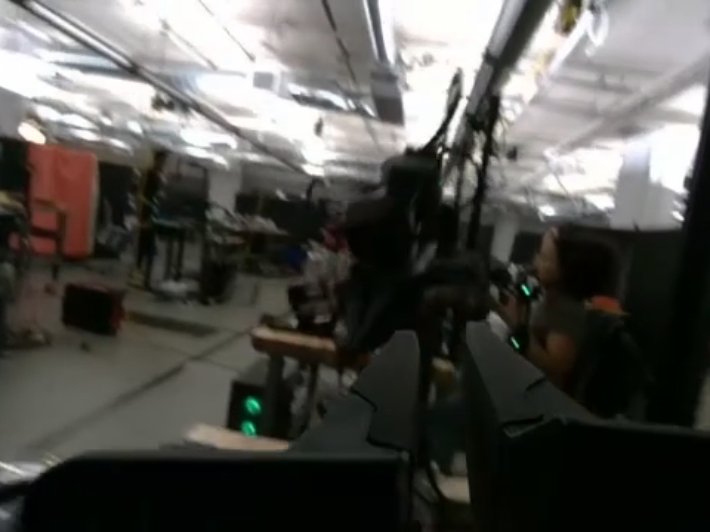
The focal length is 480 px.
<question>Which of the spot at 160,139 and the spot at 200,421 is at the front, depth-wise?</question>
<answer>the spot at 200,421</answer>
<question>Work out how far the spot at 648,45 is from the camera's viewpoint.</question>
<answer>340cm</answer>
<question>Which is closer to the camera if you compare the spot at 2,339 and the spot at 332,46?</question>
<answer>the spot at 2,339</answer>
